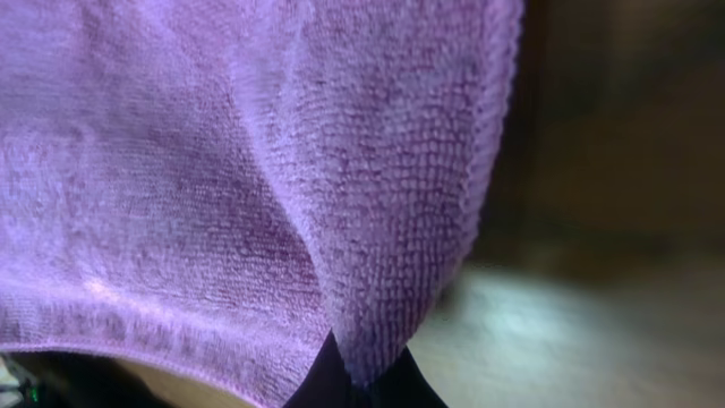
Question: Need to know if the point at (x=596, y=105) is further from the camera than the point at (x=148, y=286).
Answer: no

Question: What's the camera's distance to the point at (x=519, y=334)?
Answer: ~0.100 m

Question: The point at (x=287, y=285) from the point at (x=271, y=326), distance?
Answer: ~0.021 m

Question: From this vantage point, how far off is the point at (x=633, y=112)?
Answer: ~0.072 m

